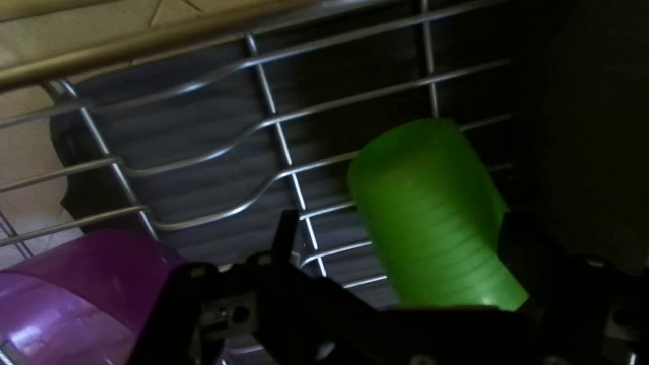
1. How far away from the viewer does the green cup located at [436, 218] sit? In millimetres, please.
It's about 159 mm away.
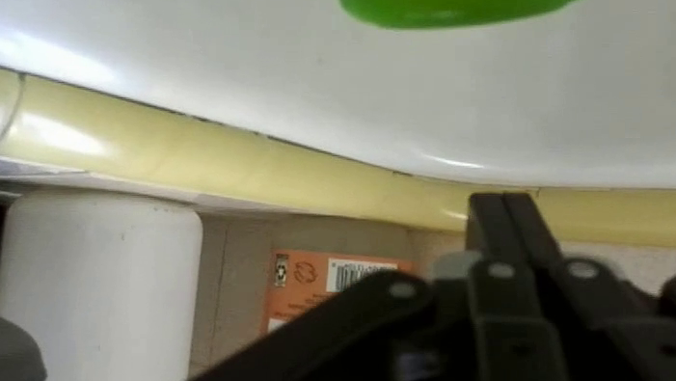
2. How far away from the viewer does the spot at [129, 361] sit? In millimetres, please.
It's about 283 mm away.
